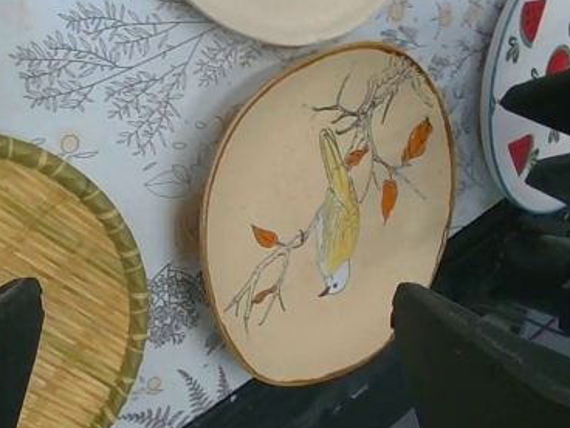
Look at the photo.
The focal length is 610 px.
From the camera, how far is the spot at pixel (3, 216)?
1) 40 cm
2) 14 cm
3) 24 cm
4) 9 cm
3)

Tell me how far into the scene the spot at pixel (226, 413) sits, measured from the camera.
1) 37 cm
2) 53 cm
1)

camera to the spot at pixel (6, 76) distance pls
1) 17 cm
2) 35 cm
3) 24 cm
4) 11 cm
3)

